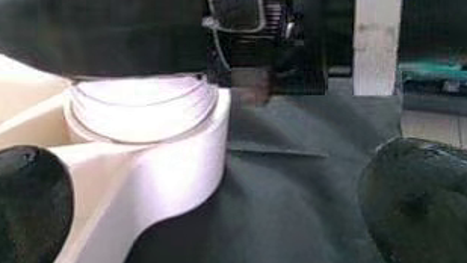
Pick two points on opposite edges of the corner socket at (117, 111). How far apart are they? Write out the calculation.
True size ~ 5.3 cm
Endpoints: (65, 114), (213, 107)
Apparent size = sqrt((213 - 65)**2 + (114 - 107)**2) = 148 px
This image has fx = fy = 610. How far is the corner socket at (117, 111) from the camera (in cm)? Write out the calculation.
Distance = focal length * true size / apparent size = 610 * 5.3 / 148 = 21.8 cm
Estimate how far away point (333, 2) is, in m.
0.141
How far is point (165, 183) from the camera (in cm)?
22.1
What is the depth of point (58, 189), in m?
0.097
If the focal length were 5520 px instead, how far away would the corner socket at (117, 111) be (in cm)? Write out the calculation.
Distance = focal length * true size / apparent size = 5520 * 5.3 / 148 = 197.7 cm
